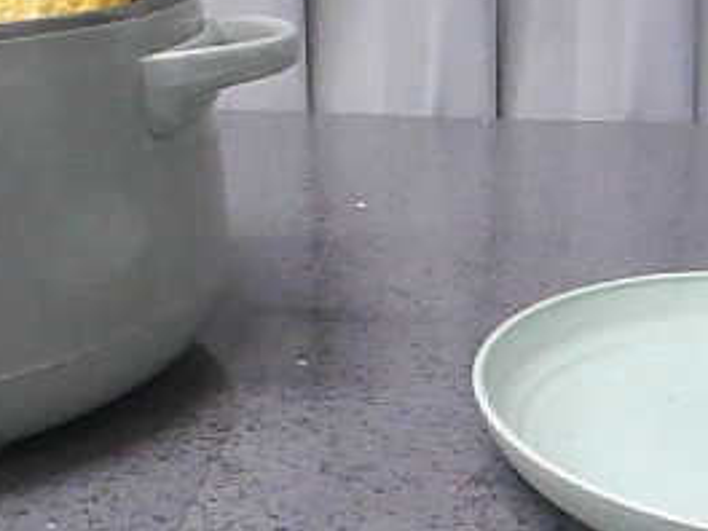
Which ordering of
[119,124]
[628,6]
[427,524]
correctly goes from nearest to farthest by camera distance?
[427,524], [119,124], [628,6]

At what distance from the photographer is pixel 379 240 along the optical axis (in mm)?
643

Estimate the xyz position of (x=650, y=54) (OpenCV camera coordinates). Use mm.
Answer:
(189, -135, 845)

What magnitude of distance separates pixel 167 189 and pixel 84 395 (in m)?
0.069

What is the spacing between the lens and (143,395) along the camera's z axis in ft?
1.563

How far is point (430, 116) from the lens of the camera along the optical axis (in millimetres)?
882

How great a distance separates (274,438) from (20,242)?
10.7 cm

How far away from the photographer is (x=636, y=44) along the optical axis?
2.766 feet

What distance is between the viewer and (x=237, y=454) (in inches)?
16.97

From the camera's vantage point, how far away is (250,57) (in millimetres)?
421

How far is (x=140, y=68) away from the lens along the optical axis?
1.355ft

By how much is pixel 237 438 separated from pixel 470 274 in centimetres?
17.9

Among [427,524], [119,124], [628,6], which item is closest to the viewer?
[427,524]

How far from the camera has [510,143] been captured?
0.811 meters

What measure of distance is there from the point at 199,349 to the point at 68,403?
0.335 feet

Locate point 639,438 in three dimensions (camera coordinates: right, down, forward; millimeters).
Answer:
(91, 56, 419)

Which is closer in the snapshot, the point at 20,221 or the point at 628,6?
the point at 20,221

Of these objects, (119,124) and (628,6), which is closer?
(119,124)

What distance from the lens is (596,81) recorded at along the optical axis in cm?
86.4

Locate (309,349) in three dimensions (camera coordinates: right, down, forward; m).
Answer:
(-0.017, 0.033, 0.514)

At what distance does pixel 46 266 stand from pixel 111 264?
0.075 ft

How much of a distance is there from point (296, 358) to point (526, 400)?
0.355 feet
